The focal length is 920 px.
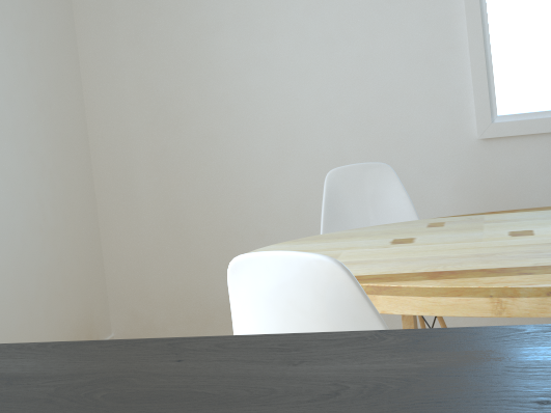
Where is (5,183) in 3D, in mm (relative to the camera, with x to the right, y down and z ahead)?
(-1122, -96, 3759)

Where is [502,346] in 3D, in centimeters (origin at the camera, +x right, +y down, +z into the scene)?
(19, 12, 79)

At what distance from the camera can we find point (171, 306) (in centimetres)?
459

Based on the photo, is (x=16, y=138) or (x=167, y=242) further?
(x=167, y=242)

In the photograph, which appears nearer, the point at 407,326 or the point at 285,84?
the point at 407,326

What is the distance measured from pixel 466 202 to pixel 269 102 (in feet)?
3.32

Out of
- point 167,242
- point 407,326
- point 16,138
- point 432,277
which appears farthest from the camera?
point 167,242

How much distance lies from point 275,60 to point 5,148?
1.32m

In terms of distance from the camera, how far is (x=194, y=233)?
14.8 feet

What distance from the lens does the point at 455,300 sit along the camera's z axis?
80.6 inches

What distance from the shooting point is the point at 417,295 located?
6.85 feet

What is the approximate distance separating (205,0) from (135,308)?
5.17ft

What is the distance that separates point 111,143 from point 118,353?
3747mm

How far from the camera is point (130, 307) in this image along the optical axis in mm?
4644

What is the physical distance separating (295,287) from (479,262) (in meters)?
0.76

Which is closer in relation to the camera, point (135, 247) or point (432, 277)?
point (432, 277)

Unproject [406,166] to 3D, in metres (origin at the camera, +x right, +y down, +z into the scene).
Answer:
(0.59, -0.18, 4.23)

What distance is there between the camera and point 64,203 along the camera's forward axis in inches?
168

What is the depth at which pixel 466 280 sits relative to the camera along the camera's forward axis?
6.85 feet

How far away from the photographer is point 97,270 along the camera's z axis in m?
4.56

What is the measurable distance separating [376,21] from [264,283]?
2.69m

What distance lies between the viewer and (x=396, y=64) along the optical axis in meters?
4.18

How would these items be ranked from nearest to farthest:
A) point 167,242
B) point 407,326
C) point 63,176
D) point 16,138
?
1. point 407,326
2. point 16,138
3. point 63,176
4. point 167,242
